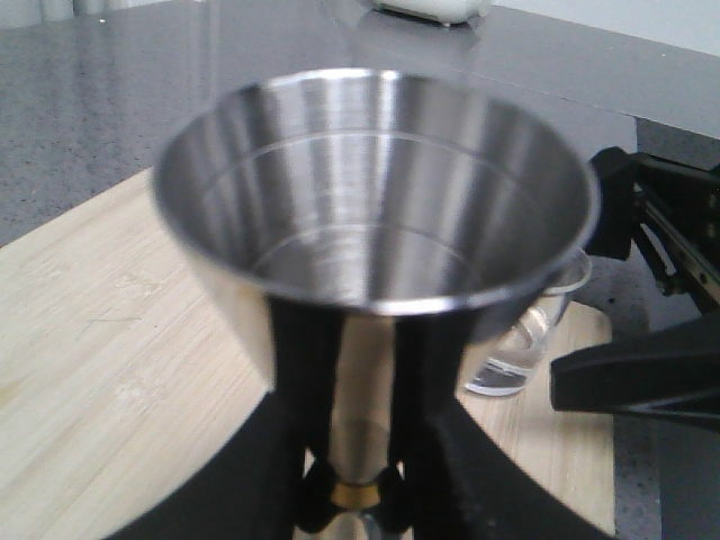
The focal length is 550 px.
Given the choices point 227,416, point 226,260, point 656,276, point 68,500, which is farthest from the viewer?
point 656,276

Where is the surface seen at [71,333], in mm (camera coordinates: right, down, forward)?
(-114, 34, 221)

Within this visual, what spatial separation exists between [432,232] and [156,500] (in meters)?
0.13

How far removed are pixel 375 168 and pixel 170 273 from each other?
0.613ft

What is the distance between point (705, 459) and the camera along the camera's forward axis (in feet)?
0.80

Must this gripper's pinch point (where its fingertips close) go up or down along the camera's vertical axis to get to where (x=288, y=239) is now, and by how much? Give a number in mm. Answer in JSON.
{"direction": "up", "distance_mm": 35}

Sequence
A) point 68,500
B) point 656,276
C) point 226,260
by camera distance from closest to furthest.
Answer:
point 226,260 → point 68,500 → point 656,276

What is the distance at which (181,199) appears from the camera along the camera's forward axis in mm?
74

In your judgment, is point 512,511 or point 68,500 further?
point 68,500

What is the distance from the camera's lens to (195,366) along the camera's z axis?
218 millimetres

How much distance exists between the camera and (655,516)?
21.7 cm

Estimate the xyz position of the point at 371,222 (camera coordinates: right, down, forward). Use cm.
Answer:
(0.2, -0.5, 10.5)

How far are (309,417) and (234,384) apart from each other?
0.15 meters

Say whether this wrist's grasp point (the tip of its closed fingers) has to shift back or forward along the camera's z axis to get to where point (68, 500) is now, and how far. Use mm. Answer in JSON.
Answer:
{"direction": "forward", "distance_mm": 51}

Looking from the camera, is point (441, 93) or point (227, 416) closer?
point (441, 93)

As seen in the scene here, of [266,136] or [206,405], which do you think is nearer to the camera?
[266,136]

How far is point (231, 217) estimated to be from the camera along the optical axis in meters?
0.09

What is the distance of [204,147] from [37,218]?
0.914ft

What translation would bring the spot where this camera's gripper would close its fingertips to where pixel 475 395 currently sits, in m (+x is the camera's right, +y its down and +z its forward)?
(0.047, 0.027, 0.111)

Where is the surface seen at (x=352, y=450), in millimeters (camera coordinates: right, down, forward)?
(-1, 29, 79)

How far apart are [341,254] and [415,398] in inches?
1.74

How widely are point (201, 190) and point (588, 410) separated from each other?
16.5 cm

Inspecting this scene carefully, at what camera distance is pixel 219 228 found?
3.31 inches

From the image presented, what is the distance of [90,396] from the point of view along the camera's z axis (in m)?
0.20

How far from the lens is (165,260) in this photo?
26.7 centimetres

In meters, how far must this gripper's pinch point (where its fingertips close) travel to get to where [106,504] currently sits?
0.10

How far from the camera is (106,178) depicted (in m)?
0.36
